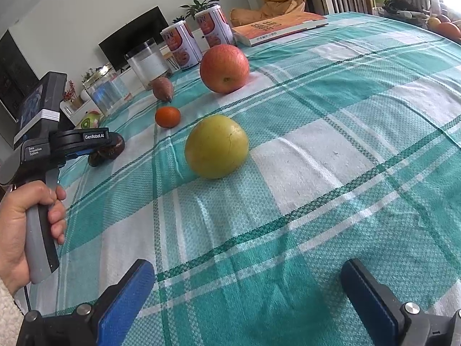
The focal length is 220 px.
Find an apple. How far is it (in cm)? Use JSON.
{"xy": [223, 70], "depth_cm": 24.2}
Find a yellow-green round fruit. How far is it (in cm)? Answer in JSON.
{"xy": [217, 144], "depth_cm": 15.5}
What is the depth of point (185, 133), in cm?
24.8
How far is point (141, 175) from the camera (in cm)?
23.0
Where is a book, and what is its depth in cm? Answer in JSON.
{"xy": [263, 31], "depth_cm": 38.9}
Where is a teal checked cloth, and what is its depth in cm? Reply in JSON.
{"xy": [389, 153], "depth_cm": 14.0}
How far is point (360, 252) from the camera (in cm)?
11.0
